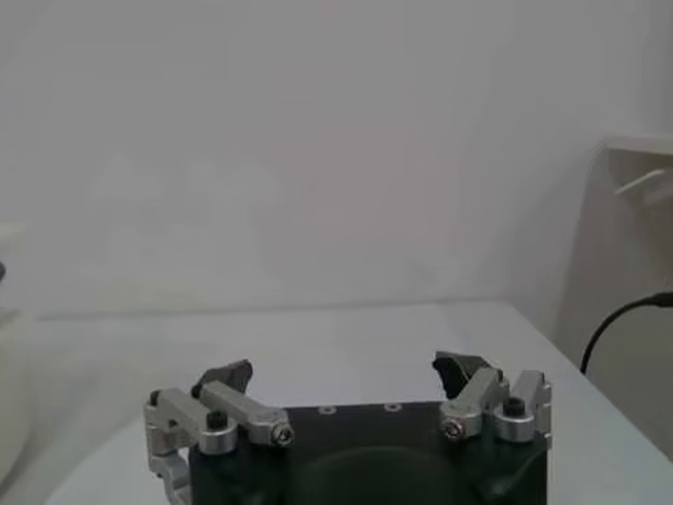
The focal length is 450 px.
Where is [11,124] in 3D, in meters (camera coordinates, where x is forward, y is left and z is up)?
(0.544, 0.403, 0.159)

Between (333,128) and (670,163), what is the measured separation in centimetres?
38.9

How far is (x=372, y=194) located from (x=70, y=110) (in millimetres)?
389

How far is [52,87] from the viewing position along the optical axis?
53.2 cm

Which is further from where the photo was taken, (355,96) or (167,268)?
(167,268)

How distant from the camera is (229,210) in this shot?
23.32 inches

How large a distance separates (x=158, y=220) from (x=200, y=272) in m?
0.089

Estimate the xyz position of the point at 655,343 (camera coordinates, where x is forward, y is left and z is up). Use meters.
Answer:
(0.609, -0.425, -0.121)

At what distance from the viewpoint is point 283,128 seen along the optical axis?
22.15 inches

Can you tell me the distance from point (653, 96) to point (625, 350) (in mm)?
335

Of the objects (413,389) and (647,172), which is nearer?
(413,389)

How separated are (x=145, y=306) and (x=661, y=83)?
0.733 m

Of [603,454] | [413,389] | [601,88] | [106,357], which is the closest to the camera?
[603,454]

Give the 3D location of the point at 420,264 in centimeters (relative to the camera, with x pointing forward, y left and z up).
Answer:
(62.9, -11.5, -1.6)

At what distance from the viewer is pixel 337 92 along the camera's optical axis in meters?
0.553

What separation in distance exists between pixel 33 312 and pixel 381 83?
0.571 m

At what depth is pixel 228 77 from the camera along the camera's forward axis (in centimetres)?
54.0

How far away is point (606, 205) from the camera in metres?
0.605

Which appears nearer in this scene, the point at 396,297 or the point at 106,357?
the point at 106,357

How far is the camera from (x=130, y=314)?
631 mm

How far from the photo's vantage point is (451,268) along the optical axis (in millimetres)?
633

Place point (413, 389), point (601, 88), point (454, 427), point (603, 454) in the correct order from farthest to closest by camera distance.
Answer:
point (601, 88) > point (413, 389) > point (603, 454) > point (454, 427)

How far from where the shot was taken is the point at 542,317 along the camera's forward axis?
2.165 feet
